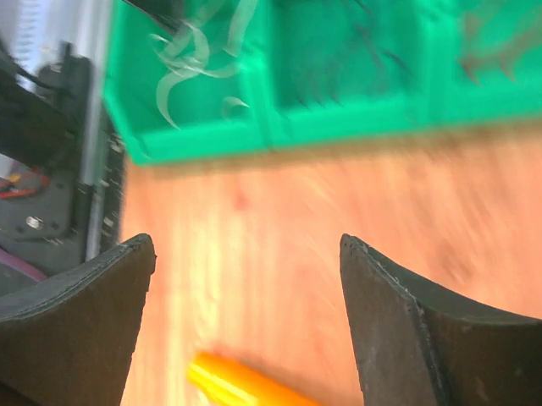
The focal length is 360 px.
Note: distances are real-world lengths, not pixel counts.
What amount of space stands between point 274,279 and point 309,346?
55mm

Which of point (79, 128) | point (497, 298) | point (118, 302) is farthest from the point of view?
point (79, 128)

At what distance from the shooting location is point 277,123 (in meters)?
0.272

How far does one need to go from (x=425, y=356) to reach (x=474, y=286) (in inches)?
8.54

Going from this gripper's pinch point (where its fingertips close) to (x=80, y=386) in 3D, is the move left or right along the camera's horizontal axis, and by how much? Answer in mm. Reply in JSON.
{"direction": "left", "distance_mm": 36}

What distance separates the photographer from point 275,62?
28.0 centimetres

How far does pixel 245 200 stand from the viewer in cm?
31.0

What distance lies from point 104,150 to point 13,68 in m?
0.115

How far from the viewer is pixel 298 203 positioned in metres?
0.299

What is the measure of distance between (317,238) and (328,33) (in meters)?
0.189

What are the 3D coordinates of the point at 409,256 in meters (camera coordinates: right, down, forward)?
(0.101, 0.039, 0.270)

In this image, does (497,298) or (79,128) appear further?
(79,128)

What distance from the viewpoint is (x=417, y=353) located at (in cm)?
7.5

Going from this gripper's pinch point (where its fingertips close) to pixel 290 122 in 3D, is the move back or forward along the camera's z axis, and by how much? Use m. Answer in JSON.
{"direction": "forward", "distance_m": 0.123}

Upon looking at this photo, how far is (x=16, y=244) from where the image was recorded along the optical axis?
1.129 feet

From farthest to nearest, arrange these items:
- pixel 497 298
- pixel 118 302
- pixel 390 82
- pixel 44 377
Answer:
1. pixel 390 82
2. pixel 497 298
3. pixel 118 302
4. pixel 44 377

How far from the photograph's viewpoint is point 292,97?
0.321m

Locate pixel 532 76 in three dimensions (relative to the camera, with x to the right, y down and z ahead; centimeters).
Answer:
(17.0, -8.3, 24.1)

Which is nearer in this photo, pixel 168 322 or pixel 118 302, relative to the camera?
pixel 118 302

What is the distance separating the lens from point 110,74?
0.279 m

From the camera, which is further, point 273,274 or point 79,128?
point 79,128

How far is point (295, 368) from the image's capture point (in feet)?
0.872

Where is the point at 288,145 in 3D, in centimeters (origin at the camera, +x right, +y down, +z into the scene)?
(1.3, -4.4, 28.3)

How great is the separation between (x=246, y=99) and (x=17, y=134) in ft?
0.656

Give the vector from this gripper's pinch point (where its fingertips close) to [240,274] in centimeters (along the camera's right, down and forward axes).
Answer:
(-1.3, 4.1, 14.4)

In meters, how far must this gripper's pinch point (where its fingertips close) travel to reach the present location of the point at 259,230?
0.151

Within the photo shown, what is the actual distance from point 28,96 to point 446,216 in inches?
13.73
